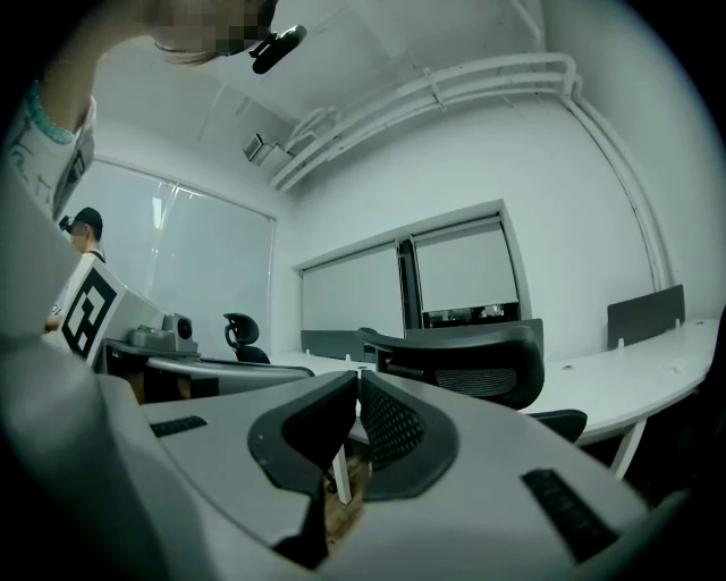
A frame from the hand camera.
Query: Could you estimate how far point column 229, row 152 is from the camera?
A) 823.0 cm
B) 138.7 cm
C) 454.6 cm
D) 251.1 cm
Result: B
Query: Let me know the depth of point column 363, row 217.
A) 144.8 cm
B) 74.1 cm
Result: A
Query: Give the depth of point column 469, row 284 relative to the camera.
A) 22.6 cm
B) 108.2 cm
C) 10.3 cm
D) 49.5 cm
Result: B
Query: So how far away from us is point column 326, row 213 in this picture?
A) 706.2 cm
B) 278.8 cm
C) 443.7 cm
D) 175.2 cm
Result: D
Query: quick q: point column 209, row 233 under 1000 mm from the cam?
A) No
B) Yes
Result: A
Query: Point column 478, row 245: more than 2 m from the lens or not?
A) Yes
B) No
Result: B
